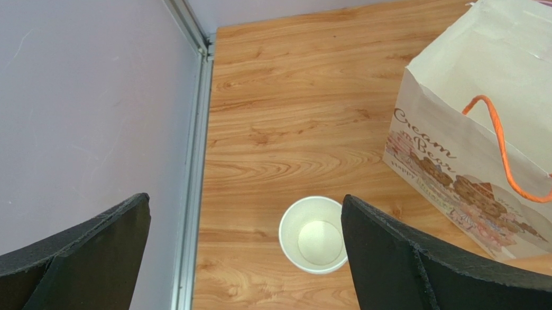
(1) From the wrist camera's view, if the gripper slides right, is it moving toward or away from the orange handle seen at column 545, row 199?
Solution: toward
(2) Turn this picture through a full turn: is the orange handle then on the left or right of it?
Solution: right
